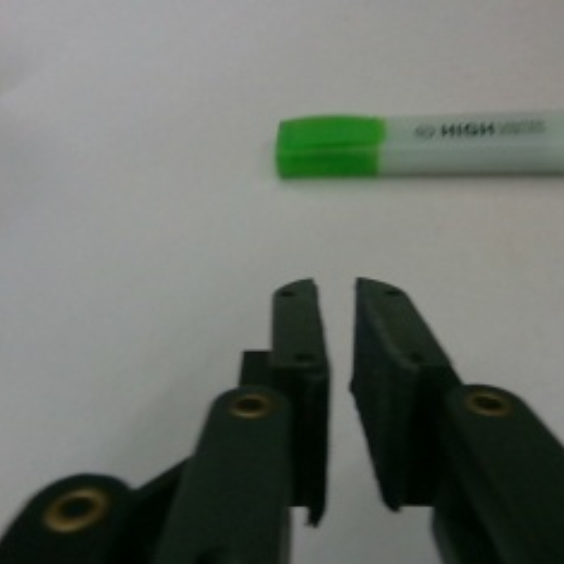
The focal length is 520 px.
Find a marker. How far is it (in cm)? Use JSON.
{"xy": [443, 144], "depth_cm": 19.8}
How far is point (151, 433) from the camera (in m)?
0.155
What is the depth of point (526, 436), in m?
0.064
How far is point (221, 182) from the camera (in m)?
0.215
